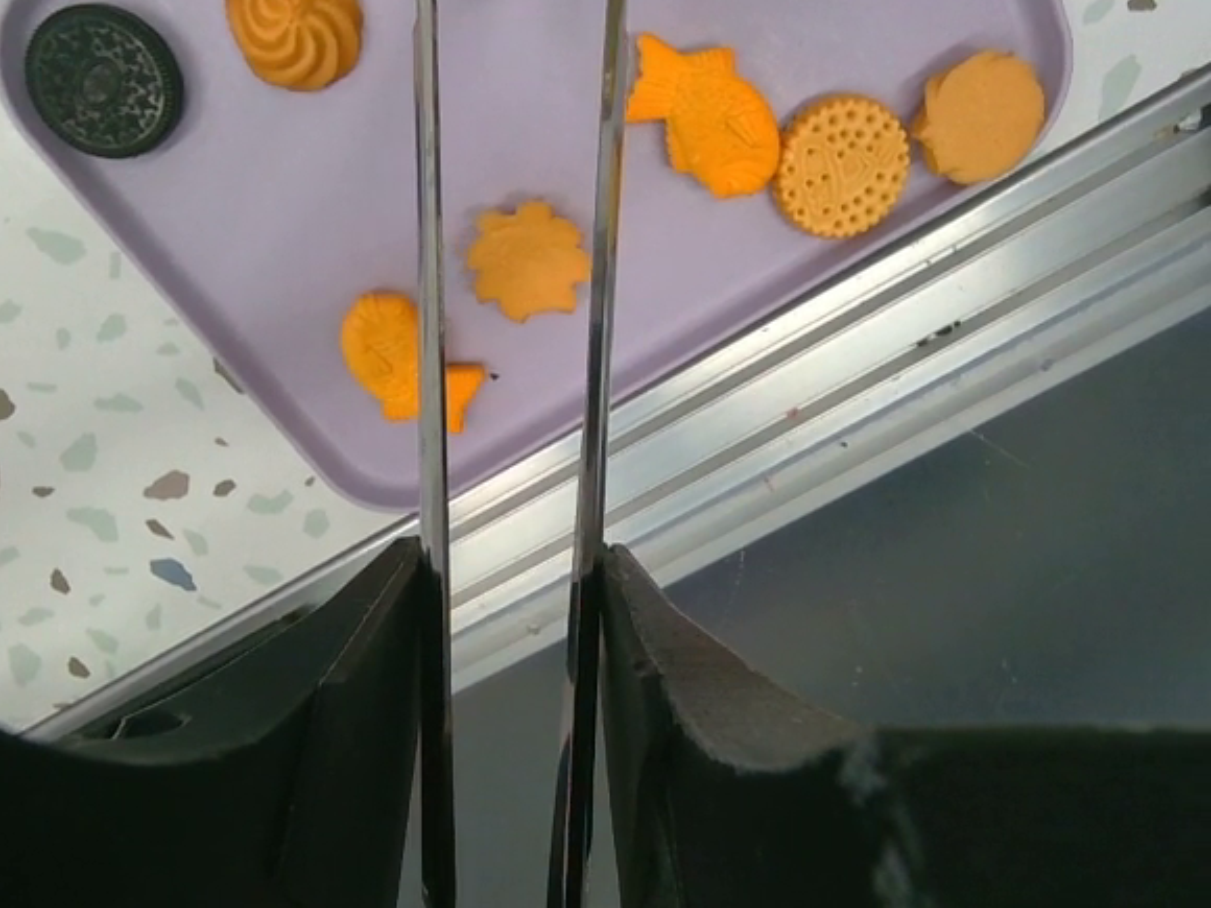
### Suppose a fan blew on the black round at pixel x=103, y=80 from the side that faces away from the centre of the picture. Which way would it get pushed, left or right?
Right

### To line the swirl at pixel x=293, y=17 up horizontally with the black round at pixel x=103, y=80 in the image, which way should it not slide, right or left?
Right

